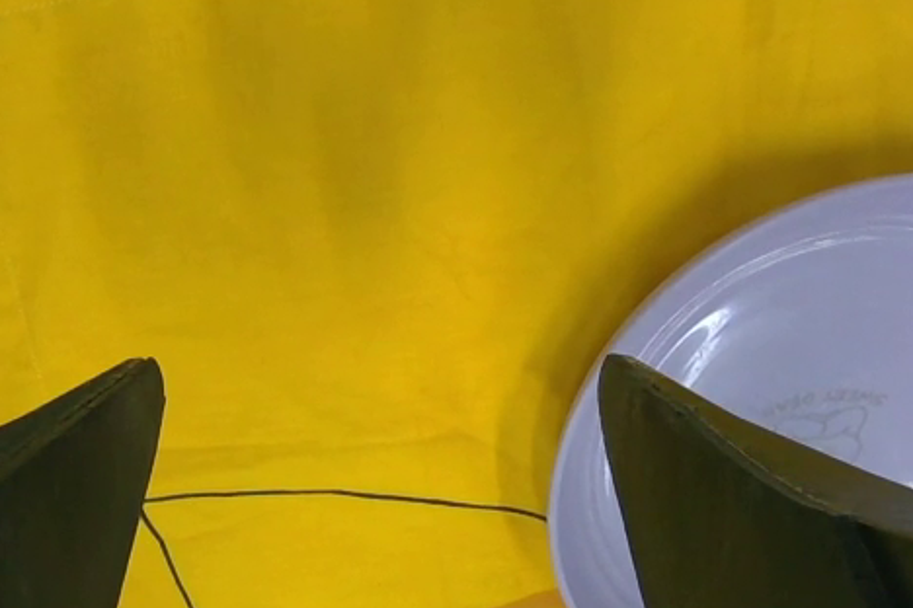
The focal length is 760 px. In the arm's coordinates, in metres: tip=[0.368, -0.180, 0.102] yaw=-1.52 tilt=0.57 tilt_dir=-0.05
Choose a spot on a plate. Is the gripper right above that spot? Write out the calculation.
Plate: at (833, 322)
Spot straight below the gripper: (364, 263)
Gap right in the image ≈ 0.145 m
Gap up in the image ≈ -0.021 m
Image right, in the arm's axes = (cos(yaw), sin(yaw)) = (cos(-1.52), sin(-1.52)) = (0.051, -0.999)
Image up, in the arm's axes = (-sin(yaw), cos(yaw)) = (0.999, 0.051)
Move = gap right × image right + gap up × image up = 0.145 × (0.051, -0.999) + (-0.021) × (0.999, 0.051) = (-0.014, -0.146) m
New position = tip + move = (0.368, -0.180) + (-0.014, -0.146) = (0.354, -0.326) m
Distance to move = √((-0.014)² + (-0.146)²) = 0.147 m
Lined up (within 0.02 m)? 0.147 ≥ 0.02, so no
